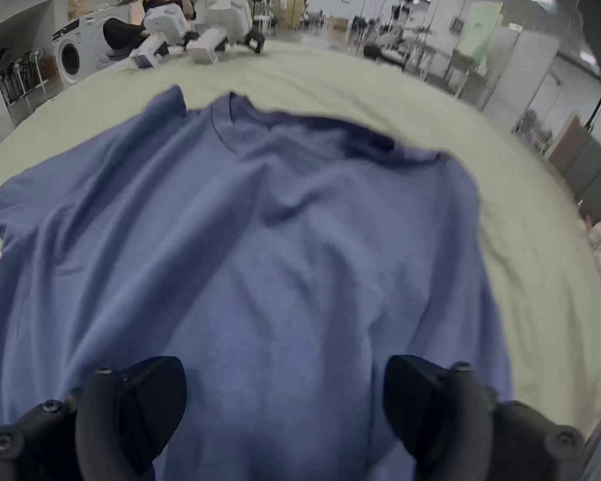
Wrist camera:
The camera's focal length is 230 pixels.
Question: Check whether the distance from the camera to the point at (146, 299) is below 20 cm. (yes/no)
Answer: yes

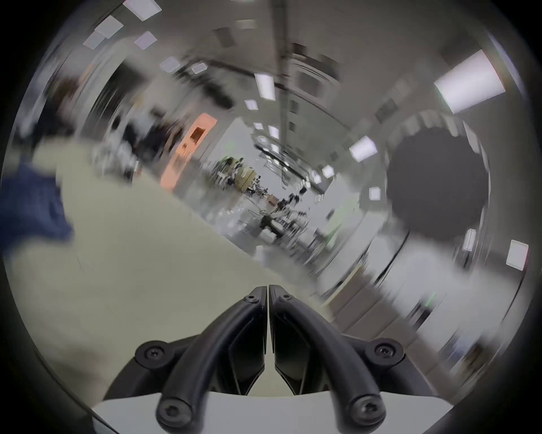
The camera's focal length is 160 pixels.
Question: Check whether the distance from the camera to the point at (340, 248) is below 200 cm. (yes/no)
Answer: no

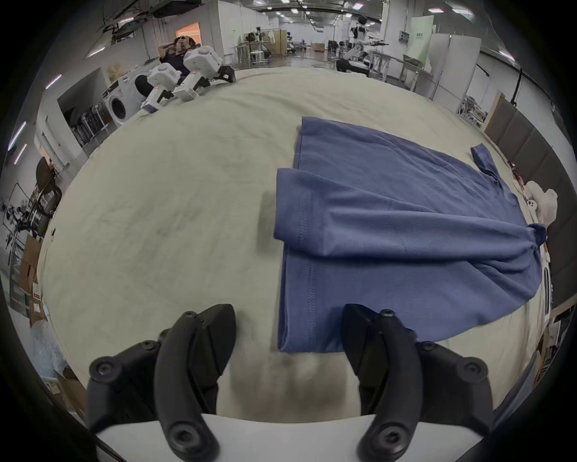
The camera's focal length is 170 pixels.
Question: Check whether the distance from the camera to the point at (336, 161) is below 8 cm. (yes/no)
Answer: no

